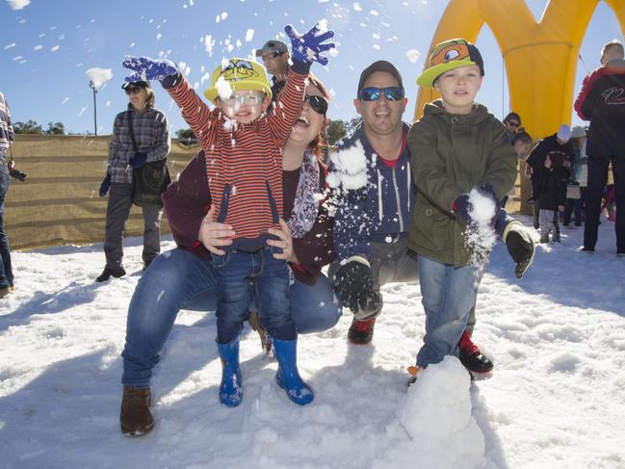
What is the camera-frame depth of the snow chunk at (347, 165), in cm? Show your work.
Edges: (356, 141), (356, 189)
Actual size across the view ≈ 25.9 cm
Size in pixels = 189 − 141 = 48 px
Focal length ≈ 440 px
Distance from the camera = focal length × actual size ÷ size in pixels = 440 × 25.9 ÷ 48 = 237.4 cm
